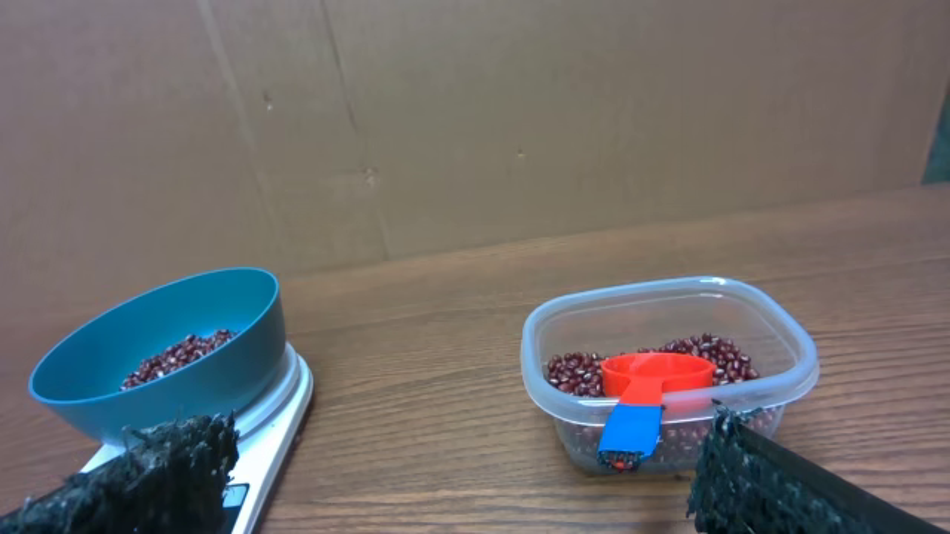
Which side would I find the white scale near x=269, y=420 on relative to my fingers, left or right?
Left
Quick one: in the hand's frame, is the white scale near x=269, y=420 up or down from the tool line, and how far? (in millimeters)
Down by 181 mm
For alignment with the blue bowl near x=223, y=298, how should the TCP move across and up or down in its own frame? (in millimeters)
Left by 224 mm, then down by 135 mm
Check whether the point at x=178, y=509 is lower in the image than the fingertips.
Yes
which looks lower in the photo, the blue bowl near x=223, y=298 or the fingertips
The fingertips
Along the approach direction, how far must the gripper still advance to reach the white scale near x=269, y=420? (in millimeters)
202 mm
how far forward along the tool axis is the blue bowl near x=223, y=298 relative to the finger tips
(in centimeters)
30.4 cm
